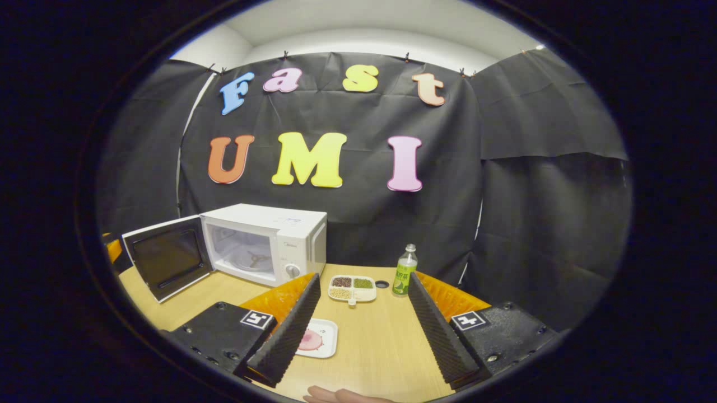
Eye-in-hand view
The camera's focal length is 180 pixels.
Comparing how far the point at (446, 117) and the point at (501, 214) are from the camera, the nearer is the point at (501, 214).
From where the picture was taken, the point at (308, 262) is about forty-six centimetres away.
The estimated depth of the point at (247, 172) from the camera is seventy-nine centimetres.
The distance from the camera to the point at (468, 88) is seventy-seven centimetres.
